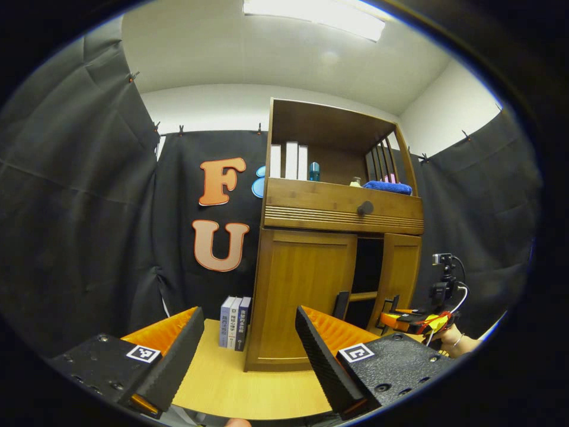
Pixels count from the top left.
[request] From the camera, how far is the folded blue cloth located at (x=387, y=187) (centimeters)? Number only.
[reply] 61.9
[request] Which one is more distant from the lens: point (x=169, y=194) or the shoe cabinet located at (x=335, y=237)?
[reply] point (x=169, y=194)
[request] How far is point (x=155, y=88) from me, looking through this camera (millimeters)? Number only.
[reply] 2060
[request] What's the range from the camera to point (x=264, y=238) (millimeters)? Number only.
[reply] 498
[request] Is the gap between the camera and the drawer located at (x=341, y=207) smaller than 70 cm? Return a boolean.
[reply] true
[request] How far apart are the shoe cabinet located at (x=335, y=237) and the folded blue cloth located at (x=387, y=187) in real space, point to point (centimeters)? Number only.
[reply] 31.2
